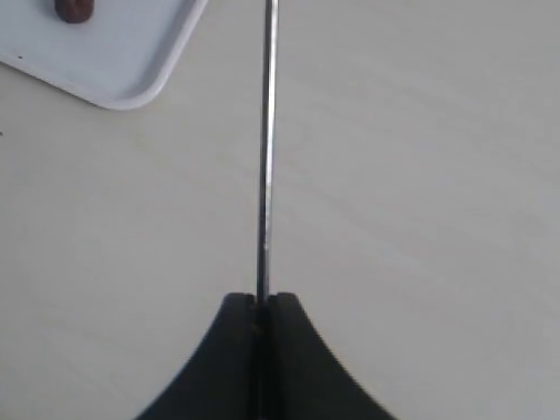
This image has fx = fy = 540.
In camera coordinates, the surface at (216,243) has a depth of 0.336m.
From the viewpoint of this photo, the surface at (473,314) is 0.325m away.
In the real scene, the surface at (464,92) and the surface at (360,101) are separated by 0.064m, point to point.
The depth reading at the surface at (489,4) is 0.352m.
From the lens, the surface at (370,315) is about 0.326m away.
